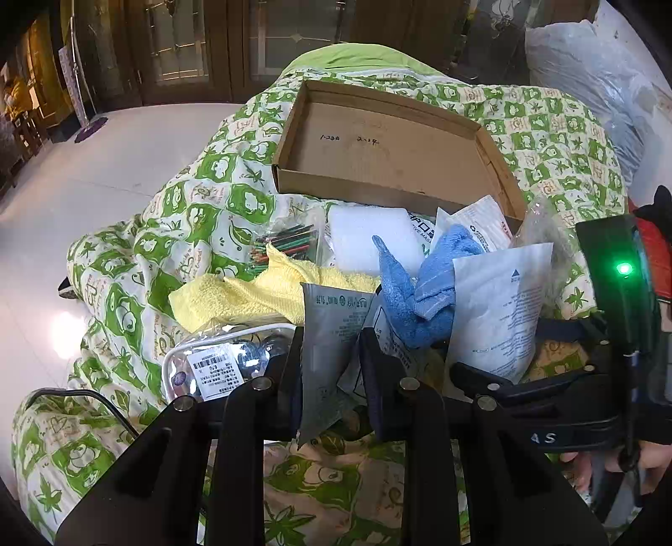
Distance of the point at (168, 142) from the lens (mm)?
I'd say 972 mm.
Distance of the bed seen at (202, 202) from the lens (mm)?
I'd say 205 mm.
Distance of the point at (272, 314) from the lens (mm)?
I'd say 150 mm.
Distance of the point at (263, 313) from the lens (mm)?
I'd say 153 mm.
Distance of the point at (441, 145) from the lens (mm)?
I'd say 323 mm.
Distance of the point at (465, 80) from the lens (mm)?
I'd say 812 mm.
